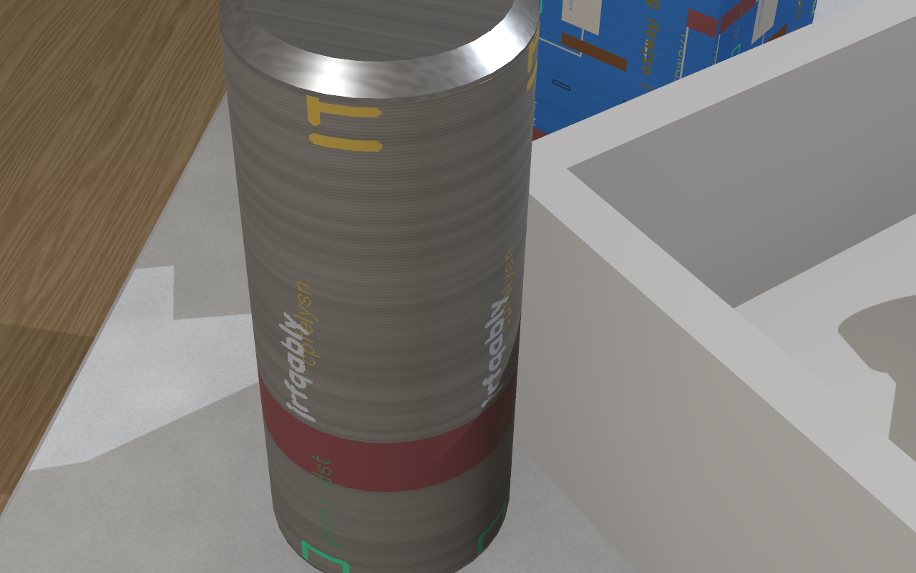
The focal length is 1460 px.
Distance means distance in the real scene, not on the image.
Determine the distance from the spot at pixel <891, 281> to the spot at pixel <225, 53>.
0.214 m
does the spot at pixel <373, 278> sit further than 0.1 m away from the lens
yes
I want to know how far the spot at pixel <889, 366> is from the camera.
0.360 m
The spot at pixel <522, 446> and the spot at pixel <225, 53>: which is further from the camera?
the spot at pixel <522, 446>
